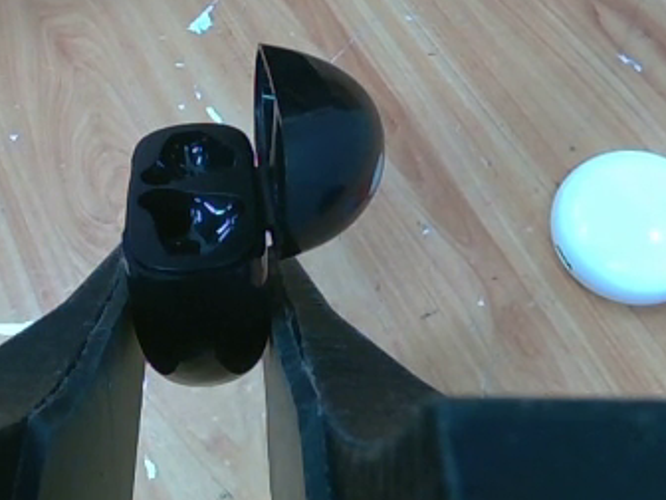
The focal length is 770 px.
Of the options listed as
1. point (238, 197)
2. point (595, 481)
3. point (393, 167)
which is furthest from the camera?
point (393, 167)

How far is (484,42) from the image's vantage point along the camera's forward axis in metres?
0.288

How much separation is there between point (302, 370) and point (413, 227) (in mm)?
183

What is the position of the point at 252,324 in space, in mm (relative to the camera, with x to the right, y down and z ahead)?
(-13, 11, 120)

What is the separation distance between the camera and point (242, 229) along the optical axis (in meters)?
0.113

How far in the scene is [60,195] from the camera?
0.276 meters

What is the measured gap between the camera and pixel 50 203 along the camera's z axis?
0.275 metres

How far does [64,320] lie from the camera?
0.103 meters

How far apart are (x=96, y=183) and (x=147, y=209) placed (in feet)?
0.564

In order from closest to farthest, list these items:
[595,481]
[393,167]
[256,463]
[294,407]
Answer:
[595,481], [294,407], [256,463], [393,167]

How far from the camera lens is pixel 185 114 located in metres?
0.283

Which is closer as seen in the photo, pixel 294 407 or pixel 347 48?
pixel 294 407

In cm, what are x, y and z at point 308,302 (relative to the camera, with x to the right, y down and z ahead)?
(-0.4, 0.7, 11.5)

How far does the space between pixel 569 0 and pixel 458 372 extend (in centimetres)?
14.5

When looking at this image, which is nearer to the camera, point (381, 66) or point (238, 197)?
point (238, 197)

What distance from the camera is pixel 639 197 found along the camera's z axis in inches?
9.87

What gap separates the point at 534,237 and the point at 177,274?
182 millimetres

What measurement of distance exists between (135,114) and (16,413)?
0.227m

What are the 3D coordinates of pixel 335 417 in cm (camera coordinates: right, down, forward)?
(0.0, 1.5, 7.3)

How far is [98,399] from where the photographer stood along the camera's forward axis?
0.090 m

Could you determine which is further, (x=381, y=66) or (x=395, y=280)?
(x=381, y=66)

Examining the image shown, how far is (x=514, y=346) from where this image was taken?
0.259 meters

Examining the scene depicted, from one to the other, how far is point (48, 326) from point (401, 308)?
0.173 metres
